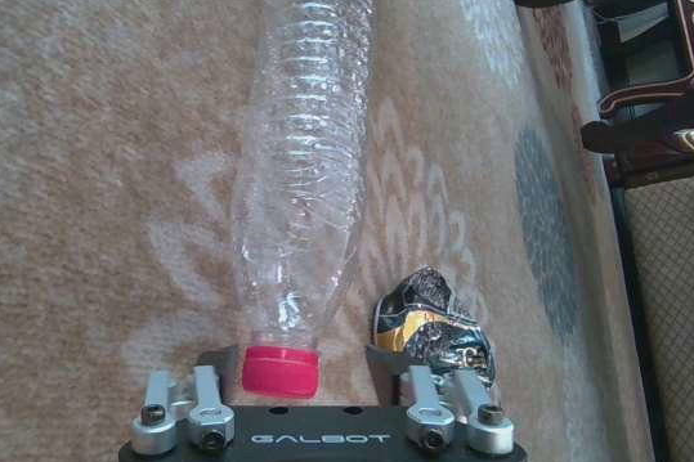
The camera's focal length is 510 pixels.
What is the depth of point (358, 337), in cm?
32.1
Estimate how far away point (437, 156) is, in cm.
49.0
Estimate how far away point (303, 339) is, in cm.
20.9
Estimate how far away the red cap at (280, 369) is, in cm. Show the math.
True span ≈ 1.9 cm
Endpoints: (278, 396), (283, 348)
Apparent span = √((283 - 278)² + (396 - 348)²) = 48 px
Distance = focal length · true span / apparent span = 510 · 1.9 / 48 = 20.2 cm
